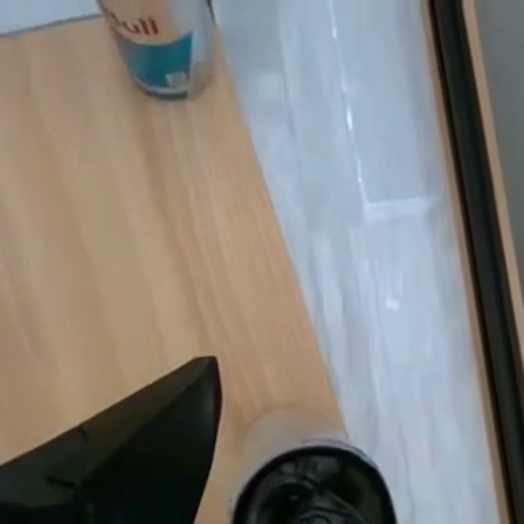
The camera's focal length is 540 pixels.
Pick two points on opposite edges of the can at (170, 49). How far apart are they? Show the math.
True span ≈ 5.0 cm
Opposite edges: (119, 49), (212, 49)
Apparent span = 212 - 119 = 93 px
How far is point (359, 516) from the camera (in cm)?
16.4
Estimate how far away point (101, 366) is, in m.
0.311
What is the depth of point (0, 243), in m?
0.312
